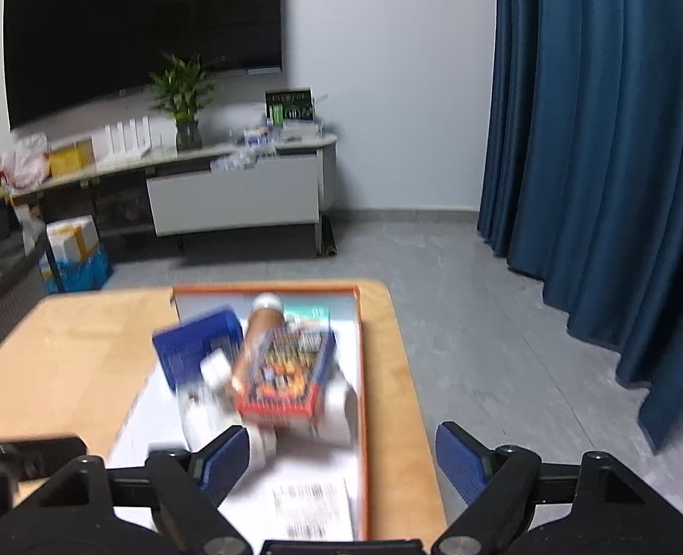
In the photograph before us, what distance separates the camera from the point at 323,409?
29.5cm

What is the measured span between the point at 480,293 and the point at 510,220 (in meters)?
0.40

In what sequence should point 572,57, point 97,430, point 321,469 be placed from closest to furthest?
point 321,469, point 97,430, point 572,57

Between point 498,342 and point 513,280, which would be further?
point 513,280

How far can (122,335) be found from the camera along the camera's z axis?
1.558ft

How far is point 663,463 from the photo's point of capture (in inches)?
25.49

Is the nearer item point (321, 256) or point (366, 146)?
point (321, 256)

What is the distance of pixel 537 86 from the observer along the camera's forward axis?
119.7cm

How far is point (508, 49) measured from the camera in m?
1.36

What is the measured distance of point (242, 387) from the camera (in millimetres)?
306

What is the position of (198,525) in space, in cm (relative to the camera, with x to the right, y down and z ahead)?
(-2.6, 4.2, 5.8)

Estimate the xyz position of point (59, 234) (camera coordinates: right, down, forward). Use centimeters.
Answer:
(-105.8, -20.1, 125.5)

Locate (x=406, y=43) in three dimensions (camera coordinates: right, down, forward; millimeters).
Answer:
(276, -1030, 1533)

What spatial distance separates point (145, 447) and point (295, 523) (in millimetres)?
170

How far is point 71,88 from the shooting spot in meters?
1.44

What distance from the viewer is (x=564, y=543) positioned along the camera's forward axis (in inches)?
1.82

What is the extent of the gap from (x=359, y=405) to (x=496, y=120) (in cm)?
156.9

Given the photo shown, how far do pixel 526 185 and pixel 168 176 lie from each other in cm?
127.4

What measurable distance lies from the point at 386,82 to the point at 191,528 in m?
1.82

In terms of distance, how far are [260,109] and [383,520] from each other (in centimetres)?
173.3

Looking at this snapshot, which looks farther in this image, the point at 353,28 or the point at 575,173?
the point at 353,28

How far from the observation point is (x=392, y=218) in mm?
1928

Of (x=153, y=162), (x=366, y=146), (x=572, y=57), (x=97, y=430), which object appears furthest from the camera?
(x=366, y=146)
